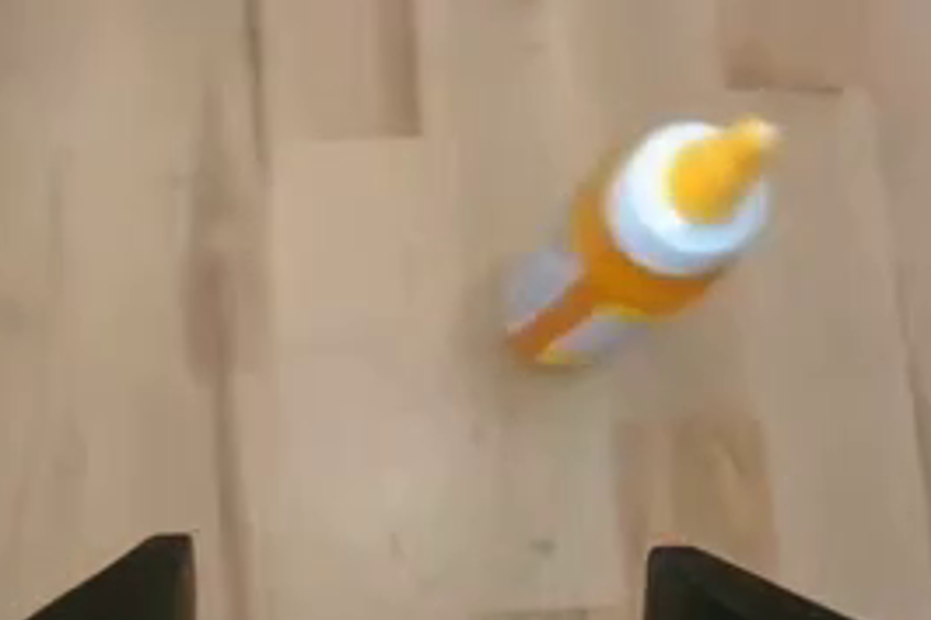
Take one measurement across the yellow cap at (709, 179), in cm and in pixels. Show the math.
True size ≈ 2.2 cm
Opposite edges: (683, 214), (754, 119)
Size in pixels = √((754 - 683)² + (214 - 119)²) = 119 px
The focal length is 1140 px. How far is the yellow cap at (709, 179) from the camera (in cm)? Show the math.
Depth = focal length × true size / size in pixels = 1140 × 2.2 / 119 = 21.1 cm
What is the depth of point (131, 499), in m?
0.287
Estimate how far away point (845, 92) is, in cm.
32.5
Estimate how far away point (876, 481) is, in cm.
30.6
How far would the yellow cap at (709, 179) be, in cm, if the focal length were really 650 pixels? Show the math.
Depth = focal length × true size / size in pixels = 650 × 2.2 / 119 = 12.0 cm
